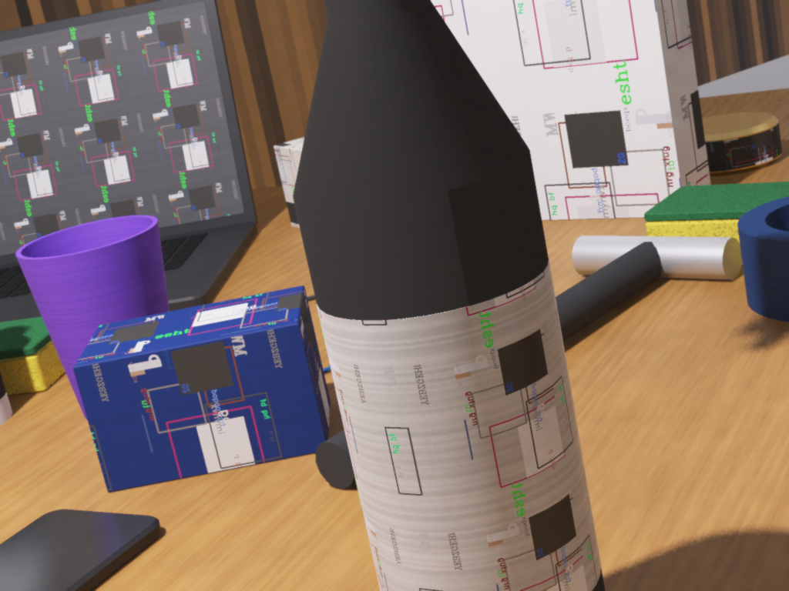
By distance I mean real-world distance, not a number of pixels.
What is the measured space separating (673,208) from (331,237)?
544mm

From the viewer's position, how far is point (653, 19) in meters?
0.972

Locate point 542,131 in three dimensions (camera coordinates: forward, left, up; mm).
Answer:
(1055, -115, 128)

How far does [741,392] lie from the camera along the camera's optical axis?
0.681 meters

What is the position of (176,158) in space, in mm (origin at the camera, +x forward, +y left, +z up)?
(1240, 199, 125)

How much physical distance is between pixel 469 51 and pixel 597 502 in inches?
21.60

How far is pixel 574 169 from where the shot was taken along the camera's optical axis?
105.1 centimetres

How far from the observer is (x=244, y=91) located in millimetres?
4406

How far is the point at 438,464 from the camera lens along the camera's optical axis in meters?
0.418

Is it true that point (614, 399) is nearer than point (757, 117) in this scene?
Yes

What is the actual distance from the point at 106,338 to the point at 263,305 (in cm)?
8.6

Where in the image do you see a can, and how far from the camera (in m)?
[741,141], 1.094 m

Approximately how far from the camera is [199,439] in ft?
2.331

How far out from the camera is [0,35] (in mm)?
1246

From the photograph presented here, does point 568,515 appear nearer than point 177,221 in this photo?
Yes

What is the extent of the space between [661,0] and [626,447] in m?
0.442

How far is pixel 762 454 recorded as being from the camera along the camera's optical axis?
0.611m

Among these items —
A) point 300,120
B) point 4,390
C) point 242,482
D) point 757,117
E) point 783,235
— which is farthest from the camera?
point 300,120
